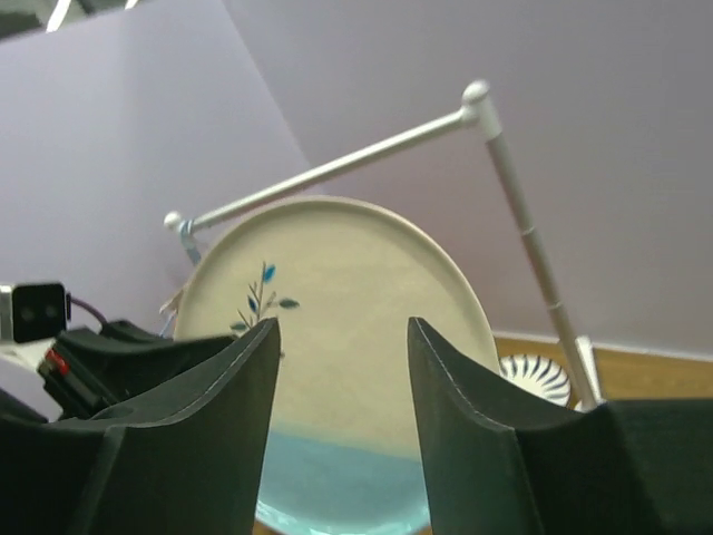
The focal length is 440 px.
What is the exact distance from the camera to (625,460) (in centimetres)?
3.4

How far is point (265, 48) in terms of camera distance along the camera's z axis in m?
0.951

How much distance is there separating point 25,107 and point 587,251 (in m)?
0.975

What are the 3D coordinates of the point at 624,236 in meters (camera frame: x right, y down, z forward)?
(0.430, -0.054, 0.704)

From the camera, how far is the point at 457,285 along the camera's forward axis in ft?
0.729

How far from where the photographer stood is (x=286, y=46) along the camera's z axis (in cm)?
90.9

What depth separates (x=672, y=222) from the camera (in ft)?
2.115

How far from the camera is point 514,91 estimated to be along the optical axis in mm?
678

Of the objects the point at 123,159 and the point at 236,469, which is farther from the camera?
the point at 123,159

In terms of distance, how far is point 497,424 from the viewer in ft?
0.198

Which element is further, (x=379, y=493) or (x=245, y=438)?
(x=379, y=493)

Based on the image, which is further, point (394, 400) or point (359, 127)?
point (359, 127)

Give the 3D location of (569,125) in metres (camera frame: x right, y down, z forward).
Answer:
(0.317, -0.218, 0.655)

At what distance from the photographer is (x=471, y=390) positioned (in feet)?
0.274

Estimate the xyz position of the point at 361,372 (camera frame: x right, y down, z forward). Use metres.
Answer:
(0.001, 0.057, 0.243)

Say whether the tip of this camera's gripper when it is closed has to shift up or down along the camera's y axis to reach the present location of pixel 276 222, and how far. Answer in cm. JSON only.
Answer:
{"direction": "up", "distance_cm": 4.8}

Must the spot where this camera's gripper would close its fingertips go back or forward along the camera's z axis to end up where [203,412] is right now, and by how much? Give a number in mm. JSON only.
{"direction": "back", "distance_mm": 69}

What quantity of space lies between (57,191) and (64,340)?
1.939ft

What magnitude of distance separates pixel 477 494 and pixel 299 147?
3.518 ft

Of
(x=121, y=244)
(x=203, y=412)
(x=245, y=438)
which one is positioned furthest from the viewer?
(x=121, y=244)

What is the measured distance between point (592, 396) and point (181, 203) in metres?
0.816

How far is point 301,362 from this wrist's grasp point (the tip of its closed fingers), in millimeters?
114

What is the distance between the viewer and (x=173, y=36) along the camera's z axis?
0.869m

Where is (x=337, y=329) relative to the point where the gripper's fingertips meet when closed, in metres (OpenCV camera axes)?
(-0.007, 0.014, 0.098)

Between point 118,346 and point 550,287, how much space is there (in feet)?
1.731

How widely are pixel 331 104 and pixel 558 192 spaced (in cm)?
49.4

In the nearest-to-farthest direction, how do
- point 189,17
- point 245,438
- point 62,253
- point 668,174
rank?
point 245,438
point 668,174
point 62,253
point 189,17
